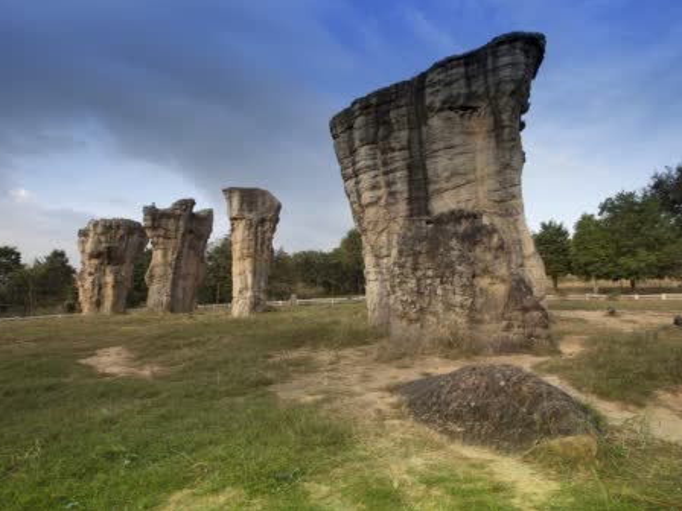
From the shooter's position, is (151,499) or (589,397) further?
(589,397)

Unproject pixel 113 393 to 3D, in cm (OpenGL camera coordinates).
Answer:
(-371, -226, -707)

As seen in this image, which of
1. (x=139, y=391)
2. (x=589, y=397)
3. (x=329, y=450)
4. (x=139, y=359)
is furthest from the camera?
(x=139, y=359)

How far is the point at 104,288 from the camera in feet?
94.9

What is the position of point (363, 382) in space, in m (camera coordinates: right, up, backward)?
(0.40, -2.22, -7.27)

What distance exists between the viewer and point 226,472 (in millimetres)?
3703

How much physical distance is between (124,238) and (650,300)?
3351cm

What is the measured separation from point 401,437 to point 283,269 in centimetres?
4383

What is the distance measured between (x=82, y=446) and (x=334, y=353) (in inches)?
254

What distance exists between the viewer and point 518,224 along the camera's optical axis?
12.6 m

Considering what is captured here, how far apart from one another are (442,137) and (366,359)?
797 centimetres

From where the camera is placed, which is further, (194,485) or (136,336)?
(136,336)

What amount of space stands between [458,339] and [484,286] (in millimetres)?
1432

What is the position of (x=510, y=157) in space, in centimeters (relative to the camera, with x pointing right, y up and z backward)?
(529, 305, -1261)

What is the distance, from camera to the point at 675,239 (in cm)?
3180

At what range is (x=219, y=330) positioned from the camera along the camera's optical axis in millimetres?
15021

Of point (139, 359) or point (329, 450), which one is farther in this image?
point (139, 359)

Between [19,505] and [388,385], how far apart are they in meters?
4.81

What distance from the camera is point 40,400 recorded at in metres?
6.82

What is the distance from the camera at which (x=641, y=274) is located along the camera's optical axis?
102 ft

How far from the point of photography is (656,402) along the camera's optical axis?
552cm

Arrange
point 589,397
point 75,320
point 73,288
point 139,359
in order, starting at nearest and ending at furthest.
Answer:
point 589,397 < point 139,359 < point 75,320 < point 73,288

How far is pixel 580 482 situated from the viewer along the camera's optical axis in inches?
124
